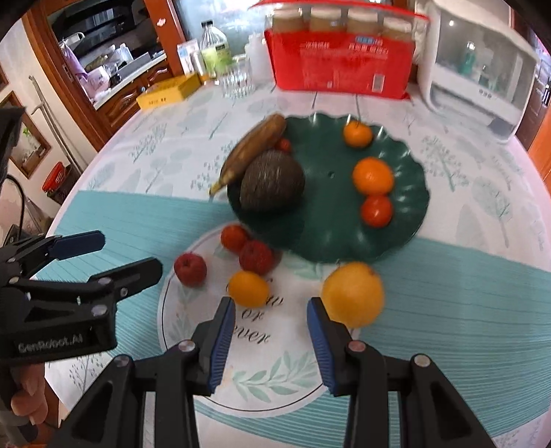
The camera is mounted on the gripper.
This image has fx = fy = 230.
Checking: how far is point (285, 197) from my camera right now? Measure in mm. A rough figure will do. 215
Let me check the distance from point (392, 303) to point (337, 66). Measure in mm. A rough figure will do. 416
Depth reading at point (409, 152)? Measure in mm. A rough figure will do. 252
